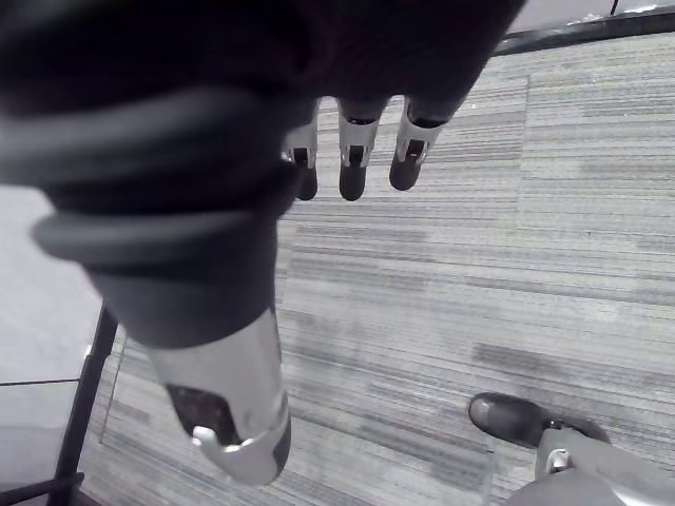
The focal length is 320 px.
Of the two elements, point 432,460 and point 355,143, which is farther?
point 432,460

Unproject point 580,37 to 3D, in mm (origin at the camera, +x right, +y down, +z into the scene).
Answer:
(461, -419, 570)

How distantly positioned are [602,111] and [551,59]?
153 millimetres

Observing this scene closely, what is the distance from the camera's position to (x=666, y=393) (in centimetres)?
43.9

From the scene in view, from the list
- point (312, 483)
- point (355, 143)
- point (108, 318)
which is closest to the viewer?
point (355, 143)

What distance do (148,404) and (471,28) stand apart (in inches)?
41.62

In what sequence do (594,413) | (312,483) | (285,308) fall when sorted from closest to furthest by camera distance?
(594,413), (312,483), (285,308)

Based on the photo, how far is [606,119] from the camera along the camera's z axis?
1.788 ft

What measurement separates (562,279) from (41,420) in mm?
1182

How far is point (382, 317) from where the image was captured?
2.110ft

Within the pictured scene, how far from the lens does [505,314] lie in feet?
1.811

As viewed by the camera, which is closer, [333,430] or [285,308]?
[333,430]

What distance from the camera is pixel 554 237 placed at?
54.4 cm

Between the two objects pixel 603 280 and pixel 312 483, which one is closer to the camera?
pixel 603 280

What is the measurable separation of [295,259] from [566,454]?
0.591 metres

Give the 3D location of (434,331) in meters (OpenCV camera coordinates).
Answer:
(0.197, 0.124, 0.596)

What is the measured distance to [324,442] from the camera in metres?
0.636

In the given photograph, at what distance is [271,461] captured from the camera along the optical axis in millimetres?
84

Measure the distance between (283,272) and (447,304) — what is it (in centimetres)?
38.5

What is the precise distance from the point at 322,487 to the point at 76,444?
2.310 ft

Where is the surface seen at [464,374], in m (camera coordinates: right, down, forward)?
(0.238, 0.192, 0.558)

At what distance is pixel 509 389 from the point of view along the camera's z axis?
524 mm

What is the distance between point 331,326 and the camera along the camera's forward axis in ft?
2.250
